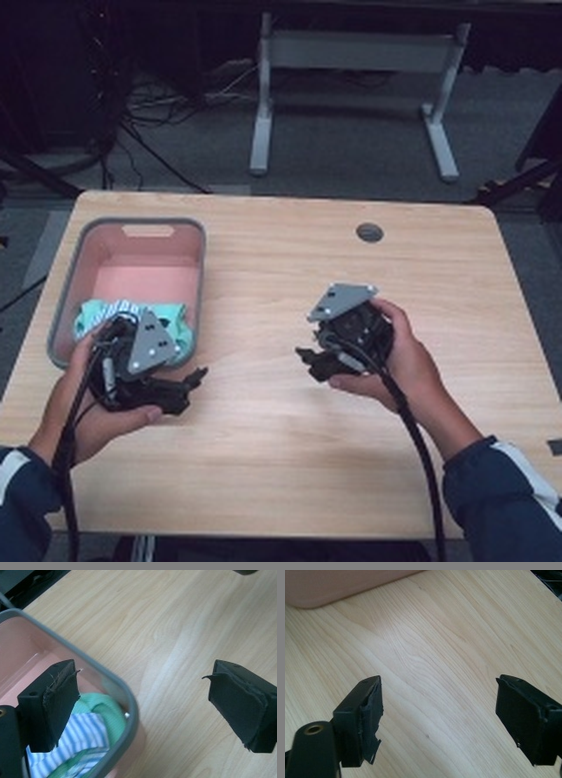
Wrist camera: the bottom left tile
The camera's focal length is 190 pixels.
Need depth of the cloth at pixel (94, 729) from the camera. Measure in centimeters.
roughly 21 centimeters
Need depth of the surface at (134, 684) from the camera. Measure in centimeters.
roughly 25 centimeters
Need depth of the surface at (264, 727) from the camera. Measure in centimeters.
roughly 7 centimeters
Need depth of the surface at (60, 759) from the camera. Measure in centimeters.
roughly 18 centimeters
Need depth of the surface at (197, 706) from the camera. Measure in centimeters.
roughly 22 centimeters
